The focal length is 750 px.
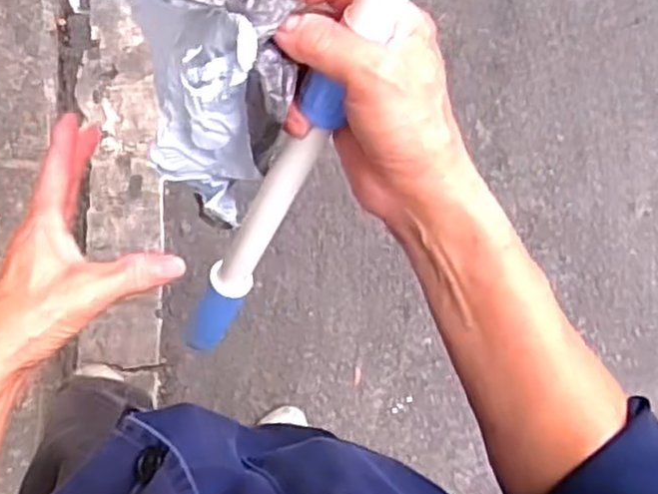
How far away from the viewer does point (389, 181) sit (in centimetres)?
33.9

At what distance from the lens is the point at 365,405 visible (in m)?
1.370

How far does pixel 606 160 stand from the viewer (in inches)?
57.86

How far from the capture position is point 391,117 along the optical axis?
0.316 meters

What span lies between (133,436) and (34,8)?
1.208m

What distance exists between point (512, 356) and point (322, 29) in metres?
0.173

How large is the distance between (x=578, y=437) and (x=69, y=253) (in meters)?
0.261

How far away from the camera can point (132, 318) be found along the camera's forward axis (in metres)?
1.327

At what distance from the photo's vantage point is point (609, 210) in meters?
1.467

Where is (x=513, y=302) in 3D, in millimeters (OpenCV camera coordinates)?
(80, 25, 351)

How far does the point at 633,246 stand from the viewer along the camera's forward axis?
4.835 feet

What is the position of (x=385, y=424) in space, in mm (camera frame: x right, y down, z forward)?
(93, 315, 1363)

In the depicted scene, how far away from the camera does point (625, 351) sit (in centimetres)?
144.0

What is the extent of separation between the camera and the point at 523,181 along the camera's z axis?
4.760ft

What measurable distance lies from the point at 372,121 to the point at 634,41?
132.1 cm

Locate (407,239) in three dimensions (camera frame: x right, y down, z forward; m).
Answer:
(0.035, -0.004, 0.362)
